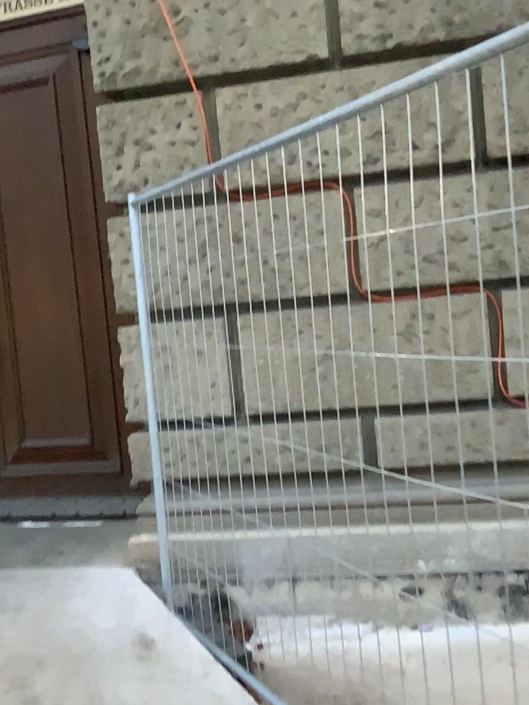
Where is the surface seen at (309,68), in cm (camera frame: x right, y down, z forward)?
(19, -123, 412)

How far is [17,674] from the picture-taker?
336cm

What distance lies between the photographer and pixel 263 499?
128 inches

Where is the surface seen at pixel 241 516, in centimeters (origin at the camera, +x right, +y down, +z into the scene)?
(-8, 58, 335)

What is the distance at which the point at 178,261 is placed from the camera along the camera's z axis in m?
3.48

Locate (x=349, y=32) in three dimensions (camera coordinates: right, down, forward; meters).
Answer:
(0.36, -1.37, 4.07)

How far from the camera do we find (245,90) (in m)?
4.16

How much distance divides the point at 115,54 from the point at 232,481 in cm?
207

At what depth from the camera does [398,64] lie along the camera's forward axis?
13.2ft

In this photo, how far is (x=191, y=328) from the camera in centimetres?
345

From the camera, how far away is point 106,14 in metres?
4.28

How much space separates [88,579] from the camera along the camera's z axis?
430 centimetres

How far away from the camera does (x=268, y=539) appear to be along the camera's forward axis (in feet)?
10.9
